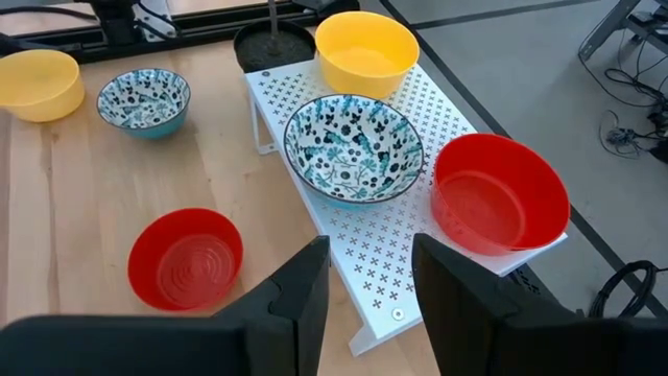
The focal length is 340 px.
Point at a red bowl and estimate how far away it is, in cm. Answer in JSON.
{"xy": [499, 193], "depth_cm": 33.5}
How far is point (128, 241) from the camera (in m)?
0.410
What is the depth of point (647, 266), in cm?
114.5
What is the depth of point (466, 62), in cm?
209.5
